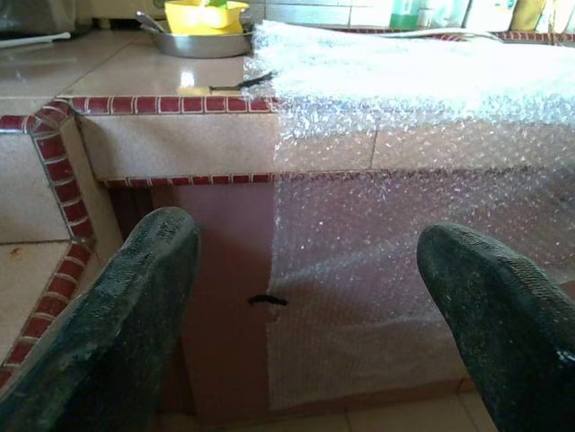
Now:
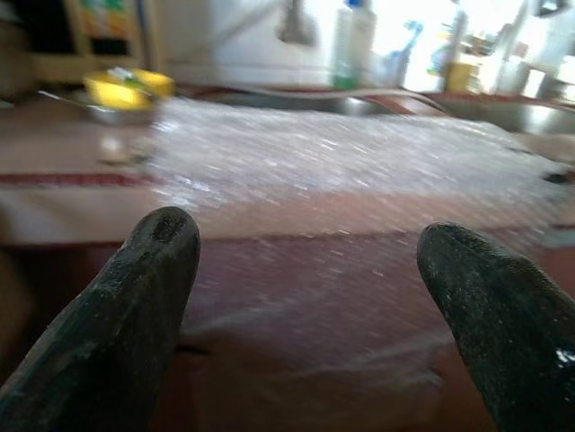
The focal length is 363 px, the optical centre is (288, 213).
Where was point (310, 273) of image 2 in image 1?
[418, 213]
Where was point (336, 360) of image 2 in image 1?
[416, 309]
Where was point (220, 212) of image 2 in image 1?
[344, 141]
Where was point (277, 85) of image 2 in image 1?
[332, 25]
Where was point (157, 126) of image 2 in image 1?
[256, 50]
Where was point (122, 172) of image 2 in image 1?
[234, 96]
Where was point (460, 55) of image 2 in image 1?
out of view
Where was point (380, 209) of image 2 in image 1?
[512, 139]
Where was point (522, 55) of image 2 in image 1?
out of view
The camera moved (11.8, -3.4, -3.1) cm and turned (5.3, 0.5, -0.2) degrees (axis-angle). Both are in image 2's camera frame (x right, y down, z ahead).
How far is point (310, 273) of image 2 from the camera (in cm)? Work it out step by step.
Same point in image 1: (418, 213)
Lens distortion: small
With the camera's turn undone = (418, 213) rotated by (-5.3, -0.5, 0.2) degrees = (415, 247)
Shift in x = 415 − 310 = 105 px
Pixels from centre = 415 − 288 = 127 px
Depth = (focal length × move right − pixels from centre × move ahead) ÷ shift = (363 × 11.8 − 127 × (-3.1)) ÷ 105 = (4283.4 − (-393.7)) ÷ 105 = 4677.1 ÷ 105 = 44.5 cm
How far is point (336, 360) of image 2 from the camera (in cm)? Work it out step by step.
Same point in image 1: (416, 309)
Lens distortion: small
With the camera's turn undone = (416, 309) rotated by (-5.3, -0.5, 0.2) degrees = (416, 346)
Shift in x = 416 − 336 = 80 px
Pixels from centre = 416 − 288 = 128 px
Depth = (focal length × move right − pixels from centre × move ahead) ÷ shift = (363 × 11.8 − 128 × (-3.1)) ÷ 80 = (4283.4 − (-396.8)) ÷ 80 = 4680.2 ÷ 80 = 58.5 cm
